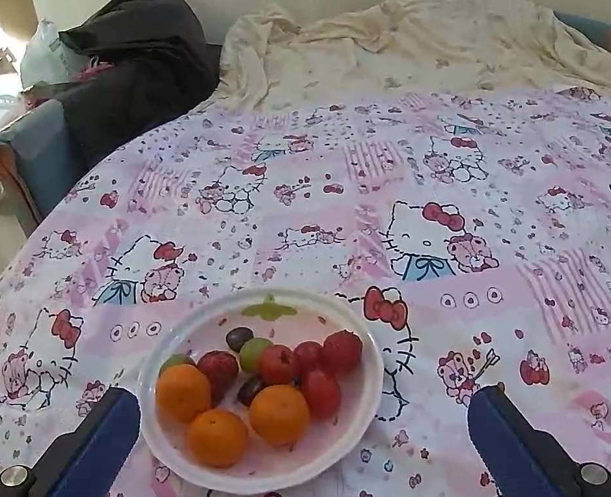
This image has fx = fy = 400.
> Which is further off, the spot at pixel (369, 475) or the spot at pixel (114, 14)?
the spot at pixel (114, 14)
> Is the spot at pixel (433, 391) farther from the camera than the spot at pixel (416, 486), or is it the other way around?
the spot at pixel (433, 391)
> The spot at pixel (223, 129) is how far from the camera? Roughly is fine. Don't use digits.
thirty-one inches
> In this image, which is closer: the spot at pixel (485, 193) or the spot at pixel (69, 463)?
the spot at pixel (69, 463)
